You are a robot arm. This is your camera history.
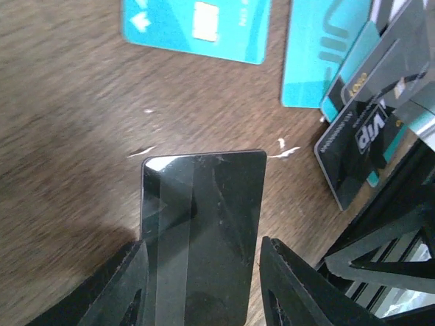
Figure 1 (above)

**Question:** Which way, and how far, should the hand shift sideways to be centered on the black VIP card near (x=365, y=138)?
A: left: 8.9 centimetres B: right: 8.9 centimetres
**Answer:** B

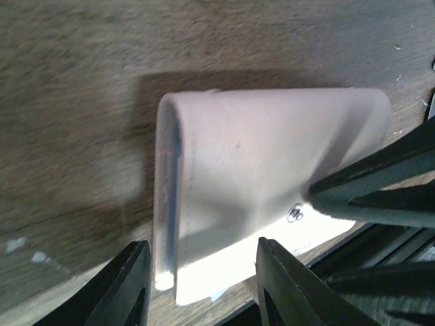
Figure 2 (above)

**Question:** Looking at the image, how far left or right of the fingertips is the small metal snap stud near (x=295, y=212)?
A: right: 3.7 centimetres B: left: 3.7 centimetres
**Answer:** A

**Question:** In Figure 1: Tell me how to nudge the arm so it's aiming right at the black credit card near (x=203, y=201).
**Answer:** Left: 0.0 centimetres and up: 1.0 centimetres.

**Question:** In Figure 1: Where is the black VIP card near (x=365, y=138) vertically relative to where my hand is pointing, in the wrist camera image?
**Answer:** Up: 1.2 centimetres.

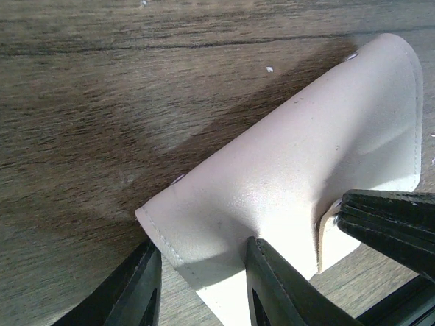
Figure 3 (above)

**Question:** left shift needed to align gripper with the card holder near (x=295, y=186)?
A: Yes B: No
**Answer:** B

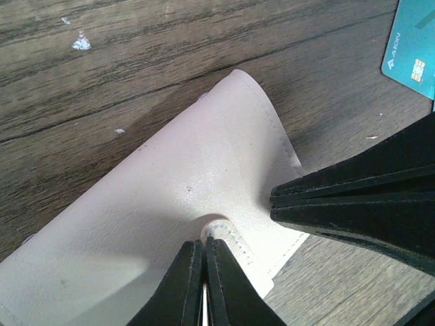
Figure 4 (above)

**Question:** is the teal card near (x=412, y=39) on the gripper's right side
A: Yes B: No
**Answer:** A

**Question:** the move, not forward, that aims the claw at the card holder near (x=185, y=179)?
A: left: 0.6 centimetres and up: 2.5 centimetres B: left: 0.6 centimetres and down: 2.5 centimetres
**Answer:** A

